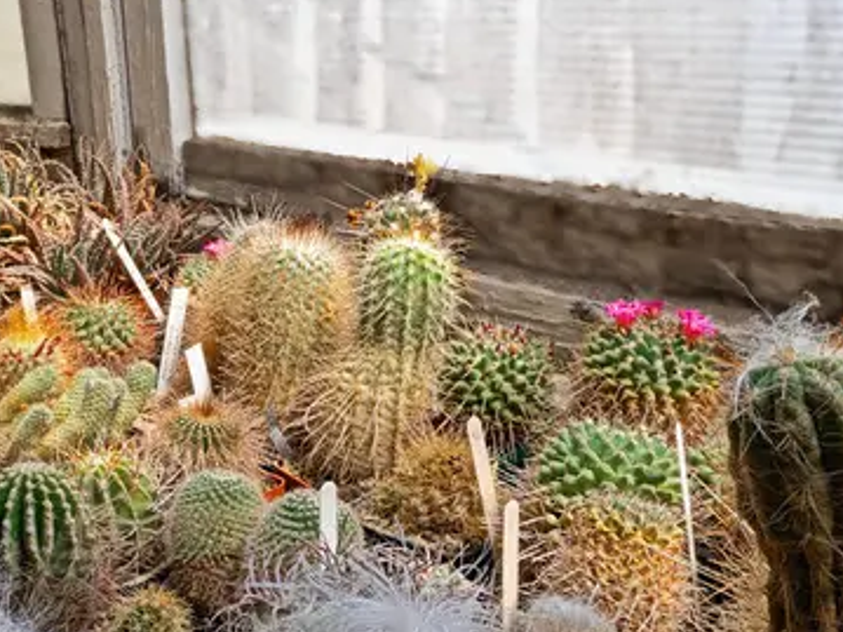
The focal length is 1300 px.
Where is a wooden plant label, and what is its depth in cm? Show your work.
Position in the image: (686, 499)
Opposite edges: (677, 421), (693, 579)
Span in the image = sqrt((693 - 677)**2 + (579 - 421)**2) = 159 px
True span ~ 9.8 cm
Distance from the camera = focal length * true span / span in the image = 1300 * 9.8 / 159 = 80.1 cm
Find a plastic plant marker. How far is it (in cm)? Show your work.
Position in the image: (484, 478)
Opposite edges: (473, 419), (496, 543)
Span in the image = sqrt((496 - 473)**2 + (543 - 419)**2) = 126 px
True span ~ 8.1 cm
Distance from the camera = focal length * true span / span in the image = 1300 * 8.1 / 126 = 83.6 cm
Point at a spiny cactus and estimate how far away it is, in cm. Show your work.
Position in the image: (278, 313)
Opposite edges: (247, 400), (308, 229)
Span in the image = sqrt((308 - 247)**2 + (400 - 229)**2) = 182 px
True span ~ 14.4 cm
Distance from the camera = focal length * true span / span in the image = 1300 * 14.4 / 182 = 102.9 cm
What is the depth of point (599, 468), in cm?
81.0
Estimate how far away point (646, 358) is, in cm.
91.8
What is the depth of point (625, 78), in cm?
103.1
